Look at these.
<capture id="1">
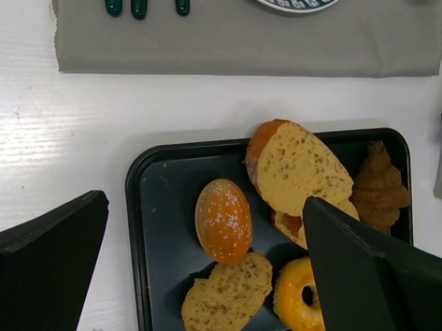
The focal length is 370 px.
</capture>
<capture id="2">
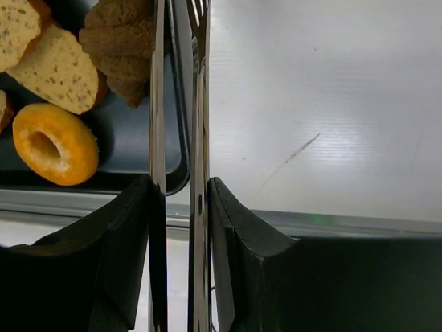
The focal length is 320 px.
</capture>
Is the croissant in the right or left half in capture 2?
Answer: Left
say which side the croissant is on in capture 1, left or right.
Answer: Right
